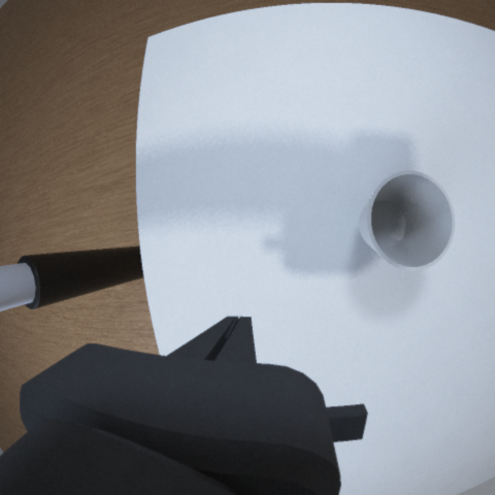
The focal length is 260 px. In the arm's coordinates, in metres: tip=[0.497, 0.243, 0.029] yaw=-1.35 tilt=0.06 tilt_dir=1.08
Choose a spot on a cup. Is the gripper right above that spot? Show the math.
Cup: at (408, 221)
Where the gripper would land: (262, 288)
Offset right in the image ≈ 0.154 m
Offset up in the image ≈ 0.071 m
Image right, in the arm's axes = (cos(yaw), sin(yaw)) = (cos(-1.35), sin(-1.35)) = (0.219, -0.976)
Image up, in the arm's axes = (-sin(yaw), cos(yaw)) = (0.976, 0.219)
Move = offset right × image right + offset up × image up = 0.154 × (0.219, -0.976) + 0.071 × (0.976, 0.219) = (0.103, -0.135) m
New position = tip + move = (0.497, 0.243) + (0.103, -0.135) = (0.600, 0.108) m
Length of the move = √(0.103² + (-0.135)²) = 0.170 m
Lined up (within 0.02 m)? 0.170 ≥ 0.02, so no
